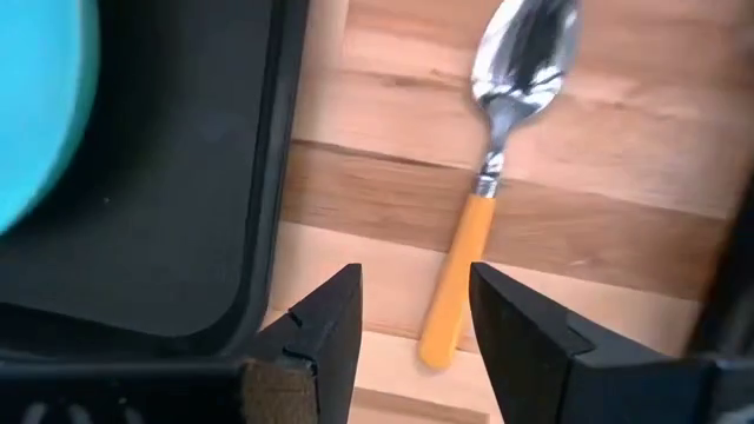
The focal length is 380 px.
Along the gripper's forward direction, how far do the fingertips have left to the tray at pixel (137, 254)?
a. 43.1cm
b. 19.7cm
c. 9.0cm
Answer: c.
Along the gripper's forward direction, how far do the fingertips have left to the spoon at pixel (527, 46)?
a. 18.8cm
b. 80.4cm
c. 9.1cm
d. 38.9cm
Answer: c.
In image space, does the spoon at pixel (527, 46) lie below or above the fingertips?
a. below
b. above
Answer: b.
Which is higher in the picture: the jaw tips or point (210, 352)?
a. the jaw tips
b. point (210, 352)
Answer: a.
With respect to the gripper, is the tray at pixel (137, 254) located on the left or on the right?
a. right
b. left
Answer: b.
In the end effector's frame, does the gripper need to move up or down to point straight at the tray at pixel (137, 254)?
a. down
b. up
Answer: a.
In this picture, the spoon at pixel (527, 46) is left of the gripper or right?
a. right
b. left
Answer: a.
